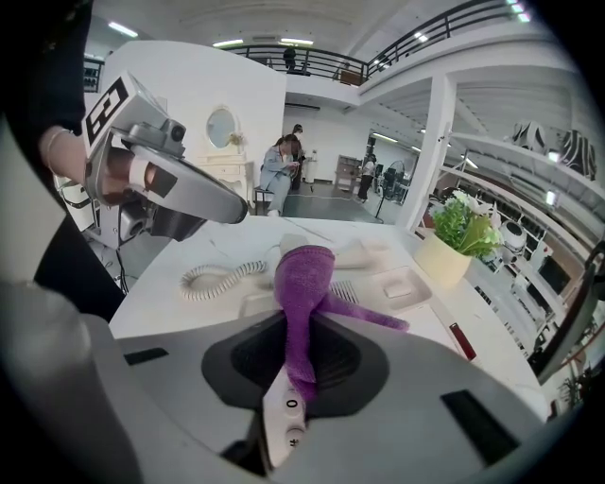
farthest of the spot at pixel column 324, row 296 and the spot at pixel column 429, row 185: the spot at pixel column 429, row 185
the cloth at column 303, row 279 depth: 10 centimeters
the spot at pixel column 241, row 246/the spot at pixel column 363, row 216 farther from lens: the spot at pixel column 363, row 216
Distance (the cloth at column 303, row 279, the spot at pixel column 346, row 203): 353 centimeters
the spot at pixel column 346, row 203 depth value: 334 centimeters
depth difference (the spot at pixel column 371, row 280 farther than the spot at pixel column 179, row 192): 6 centimeters
